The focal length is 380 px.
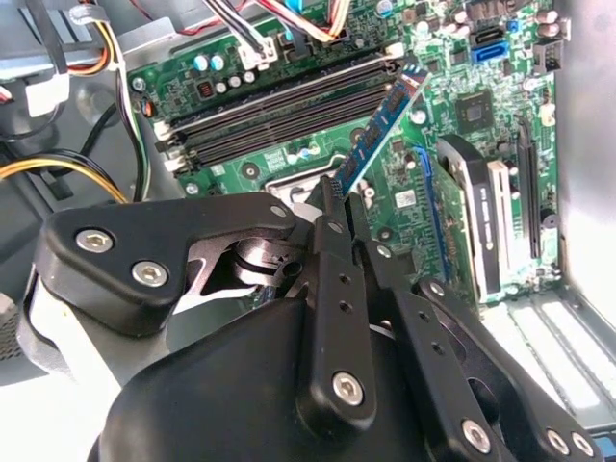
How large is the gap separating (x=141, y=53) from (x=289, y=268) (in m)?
0.190

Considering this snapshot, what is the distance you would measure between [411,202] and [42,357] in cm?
22.9

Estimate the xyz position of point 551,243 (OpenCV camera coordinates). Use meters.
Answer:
(0.180, 0.011, 0.278)

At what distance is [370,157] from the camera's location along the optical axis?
0.160 m

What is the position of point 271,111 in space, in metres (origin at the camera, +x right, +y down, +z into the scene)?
(-0.021, -0.071, 0.231)

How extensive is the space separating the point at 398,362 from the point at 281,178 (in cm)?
18.6

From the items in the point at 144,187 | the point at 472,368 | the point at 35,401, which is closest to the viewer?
the point at 472,368

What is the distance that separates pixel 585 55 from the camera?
19.8 cm

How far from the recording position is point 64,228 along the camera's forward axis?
0.237 feet

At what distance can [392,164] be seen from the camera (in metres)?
0.253

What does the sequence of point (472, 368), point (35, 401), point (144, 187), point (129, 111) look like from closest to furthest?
point (472, 368) < point (35, 401) < point (129, 111) < point (144, 187)

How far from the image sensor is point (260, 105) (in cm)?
23.1

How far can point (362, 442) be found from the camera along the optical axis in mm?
65

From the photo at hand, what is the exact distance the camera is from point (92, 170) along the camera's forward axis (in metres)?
0.220

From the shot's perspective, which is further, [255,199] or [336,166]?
[336,166]

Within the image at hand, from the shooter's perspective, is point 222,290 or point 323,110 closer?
point 222,290

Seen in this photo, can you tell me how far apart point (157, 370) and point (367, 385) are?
0.036 metres

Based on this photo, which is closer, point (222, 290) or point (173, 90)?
point (222, 290)

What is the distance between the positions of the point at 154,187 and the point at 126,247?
0.216 meters

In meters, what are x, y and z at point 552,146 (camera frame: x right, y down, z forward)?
(0.159, -0.052, 0.243)

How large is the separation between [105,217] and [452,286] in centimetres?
24.9

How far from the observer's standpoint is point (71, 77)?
239 millimetres

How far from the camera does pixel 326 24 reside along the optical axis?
0.187m
